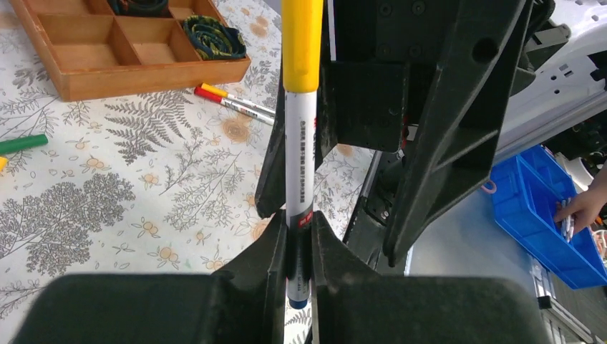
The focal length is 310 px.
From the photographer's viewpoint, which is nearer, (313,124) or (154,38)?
(313,124)

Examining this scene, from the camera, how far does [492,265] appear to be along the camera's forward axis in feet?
2.209

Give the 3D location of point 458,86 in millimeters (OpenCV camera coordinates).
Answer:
(55, -31, 109)

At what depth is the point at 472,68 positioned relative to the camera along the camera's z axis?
0.354 feet

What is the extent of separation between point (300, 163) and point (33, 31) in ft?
1.397

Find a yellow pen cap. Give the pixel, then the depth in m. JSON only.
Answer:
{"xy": [300, 42], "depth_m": 0.085}

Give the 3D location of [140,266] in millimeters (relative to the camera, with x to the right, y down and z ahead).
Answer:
(-173, 96, 321)

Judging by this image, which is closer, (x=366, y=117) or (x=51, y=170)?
(x=366, y=117)

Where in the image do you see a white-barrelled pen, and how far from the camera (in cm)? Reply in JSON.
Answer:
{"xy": [300, 158], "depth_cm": 10.2}

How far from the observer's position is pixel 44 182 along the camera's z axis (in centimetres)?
31.2

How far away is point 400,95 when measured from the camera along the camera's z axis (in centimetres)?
15.8

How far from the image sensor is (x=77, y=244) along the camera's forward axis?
30.2 cm

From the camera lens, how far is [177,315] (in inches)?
1.24

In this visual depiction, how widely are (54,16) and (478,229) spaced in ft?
2.778

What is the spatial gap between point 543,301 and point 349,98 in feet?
2.630

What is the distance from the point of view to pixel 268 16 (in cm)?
68.8

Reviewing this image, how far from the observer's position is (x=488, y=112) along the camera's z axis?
0.135 metres

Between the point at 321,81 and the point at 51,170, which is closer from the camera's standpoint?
the point at 321,81
